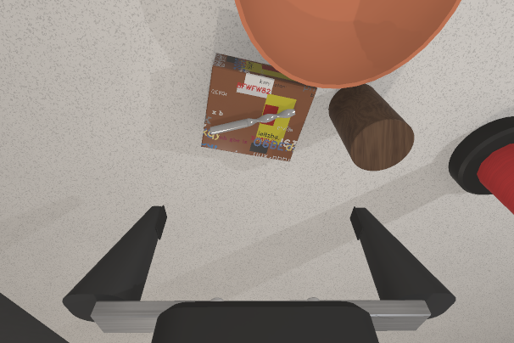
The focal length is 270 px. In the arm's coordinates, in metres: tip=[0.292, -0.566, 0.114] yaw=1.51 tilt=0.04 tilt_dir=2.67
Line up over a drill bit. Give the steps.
Drill bit: at (250, 121)
Spot straight below the gripper: (254, 126)
Error right in the image ≈ -0.004 m
Error up in the image ≈ 0.008 m
Image right, in the arm's axes = (cos(yaw), sin(yaw)) = (cos(1.51), sin(1.51)) = (0.061, 0.998)
Image up, in the arm's axes = (-sin(yaw), cos(yaw)) = (-0.998, 0.061)
Move = error right × image right + error up × image up = -0.004 × (0.061, 0.998) + 0.008 × (-0.998, 0.061) = (-0.008, -0.004) m
Goal = tip + move = (0.292, -0.566) + (-0.008, -0.004) = (0.284, -0.570) m
Length of the move = √((-0.008)² + (-0.004)²) = 0.009 m
Lined up before the move (within 0.02 m)? 0.009 < 0.02, so yes
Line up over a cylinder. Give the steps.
Cylinder: at (370, 128)
Spot straight below the gripper: (254, 126)
Error right in the image ≈ 0.079 m
Error up in the image ≈ 0.019 m
Image right, in the arm's axes = (cos(yaw), sin(yaw)) = (cos(1.51), sin(1.51)) = (0.061, 0.998)
Image up, in the arm's axes = (-sin(yaw), cos(yaw)) = (-0.998, 0.061)
Move = error right × image right + error up × image up = 0.079 × (0.061, 0.998) + 0.019 × (-0.998, 0.061) = (-0.014, 0.080) m
Goal = tip + move = (0.292, -0.566) + (-0.014, 0.080) = (0.278, -0.486) m
Length of the move = √((-0.014)² + 0.080²) = 0.081 m
Lined up before the move (within 0.02 m)? 0.081 ≥ 0.02, so no
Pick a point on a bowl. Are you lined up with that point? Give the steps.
Bowl: at (346, 9)
Spot straight below the gripper: (254, 126)
Error right in the image ≈ 0.067 m
Error up in the image ≈ 0.084 m
Image right, in the arm's axes = (cos(yaw), sin(yaw)) = (cos(1.51), sin(1.51)) = (0.061, 0.998)
Image up, in the arm's axes = (-sin(yaw), cos(yaw)) = (-0.998, 0.061)
Move = error right × image right + error up × image up = 0.067 × (0.061, 0.998) + 0.084 × (-0.998, 0.061) = (-0.080, 0.072) m
Goal = tip + move = (0.292, -0.566) + (-0.080, 0.072) = (0.212, -0.494) m
Length of the move = √((-0.080)² + 0.072²) = 0.108 m
Lined up (within 0.02 m)? 0.108 ≥ 0.02, so no
